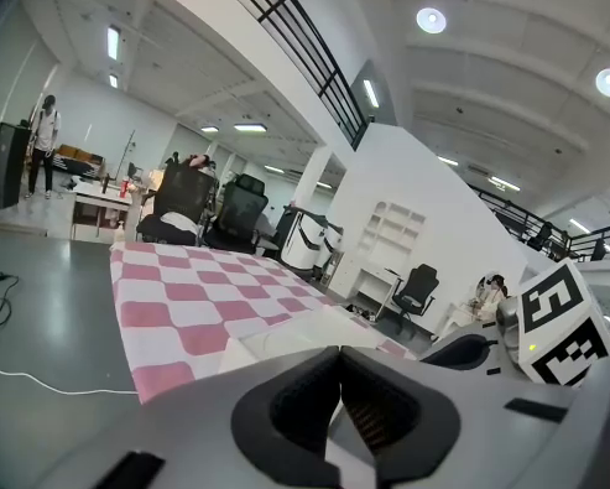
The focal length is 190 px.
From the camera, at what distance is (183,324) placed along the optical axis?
10.85 inches

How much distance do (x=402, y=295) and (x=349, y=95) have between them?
397.3 centimetres

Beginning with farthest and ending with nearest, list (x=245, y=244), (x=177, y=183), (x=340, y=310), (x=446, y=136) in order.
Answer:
(x=446, y=136) > (x=245, y=244) > (x=177, y=183) > (x=340, y=310)

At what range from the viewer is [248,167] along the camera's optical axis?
677.9cm

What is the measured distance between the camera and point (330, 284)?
3.159 metres

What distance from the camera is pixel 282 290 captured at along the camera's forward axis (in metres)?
0.578

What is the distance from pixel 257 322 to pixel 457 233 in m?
3.472

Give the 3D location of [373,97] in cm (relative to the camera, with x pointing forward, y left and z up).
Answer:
(473.7, -192.2, 462.2)

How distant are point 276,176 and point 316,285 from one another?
5258 millimetres

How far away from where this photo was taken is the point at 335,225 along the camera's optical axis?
3.392 metres

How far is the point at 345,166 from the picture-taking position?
3803mm

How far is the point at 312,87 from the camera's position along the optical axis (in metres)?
2.492

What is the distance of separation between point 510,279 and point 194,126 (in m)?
9.054

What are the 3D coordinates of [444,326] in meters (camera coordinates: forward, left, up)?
(2.234, -2.121, -1.266)

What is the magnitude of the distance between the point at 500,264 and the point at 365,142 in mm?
3598

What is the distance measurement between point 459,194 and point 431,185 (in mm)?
551

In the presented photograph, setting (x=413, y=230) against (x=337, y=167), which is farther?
(x=337, y=167)

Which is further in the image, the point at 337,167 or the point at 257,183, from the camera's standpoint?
the point at 337,167

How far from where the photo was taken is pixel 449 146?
17.190 ft

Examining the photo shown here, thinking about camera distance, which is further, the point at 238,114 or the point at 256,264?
the point at 238,114

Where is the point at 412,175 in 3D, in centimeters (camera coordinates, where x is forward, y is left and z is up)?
(306.9, -198.8, 135.1)

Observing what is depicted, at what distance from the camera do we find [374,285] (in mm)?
3265

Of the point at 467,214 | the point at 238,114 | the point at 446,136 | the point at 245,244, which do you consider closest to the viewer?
the point at 245,244
